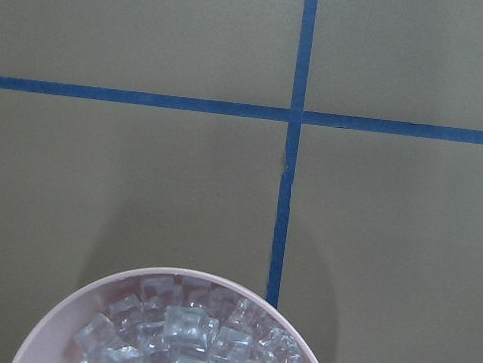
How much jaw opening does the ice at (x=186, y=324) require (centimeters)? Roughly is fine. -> about 3 centimeters
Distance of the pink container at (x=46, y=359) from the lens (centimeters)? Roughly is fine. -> about 29 centimeters
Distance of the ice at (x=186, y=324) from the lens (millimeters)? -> about 284 millimeters
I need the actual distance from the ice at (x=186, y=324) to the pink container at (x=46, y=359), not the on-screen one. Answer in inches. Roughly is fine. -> about 4 inches
